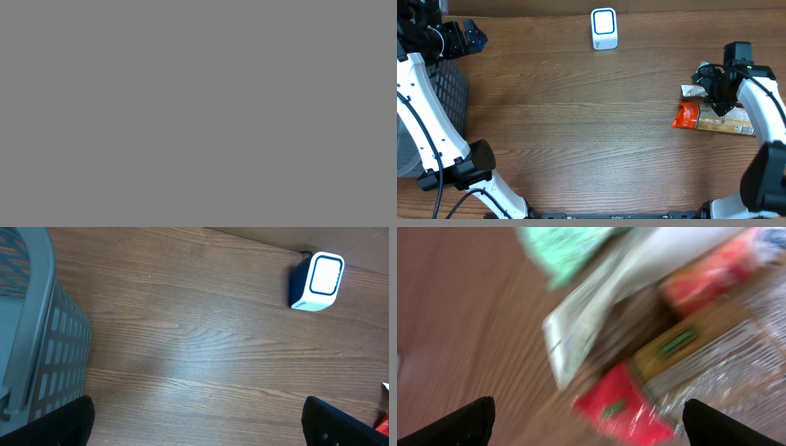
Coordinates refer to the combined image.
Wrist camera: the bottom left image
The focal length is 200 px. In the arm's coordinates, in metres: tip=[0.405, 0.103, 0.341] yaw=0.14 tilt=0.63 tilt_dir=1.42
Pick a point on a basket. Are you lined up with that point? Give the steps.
Basket: pixel (36, 349)
Spot straight below the gripper: (161, 373)
Offset right in the image ~ -0.105 m
Offset up in the image ~ 0.031 m
Image right, in the arm's axes = (cos(yaw), sin(yaw)) = (cos(0.14), sin(0.14)) = (0.990, 0.140)
Image up, in the arm's axes = (-sin(yaw), cos(yaw)) = (-0.140, 0.990)
Move = offset right * image right + offset up * image up = -0.105 * (0.990, 0.140) + 0.031 * (-0.140, 0.990) = (-0.108, 0.016) m
New position = tip + move = (0.405, 0.103) + (-0.108, 0.016) = (0.297, 0.119) m
Distance to move = sqrt((-0.108)**2 + 0.016**2) = 0.109 m
Lined up (within 0.02 m)? 0.109 >= 0.02, so no
